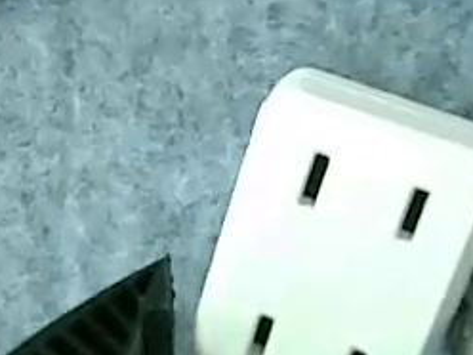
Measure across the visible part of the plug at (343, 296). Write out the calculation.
True size ~ 3.0 cm
Opposite edges: (213, 253), (445, 331)
Size in the image = sqrt((445 - 213)**2 + (331 - 253)**2) = 245 px
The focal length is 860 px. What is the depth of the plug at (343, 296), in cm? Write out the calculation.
Depth = focal length * true size / size in the image = 860 * 3.0 / 245 = 10.5 cm
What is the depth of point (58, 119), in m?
0.125
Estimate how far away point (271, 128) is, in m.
0.105
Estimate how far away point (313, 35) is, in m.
0.113
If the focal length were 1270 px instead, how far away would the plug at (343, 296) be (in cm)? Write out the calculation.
Depth = focal length * true size / size in the image = 1270 * 3.0 / 245 = 15.6 cm
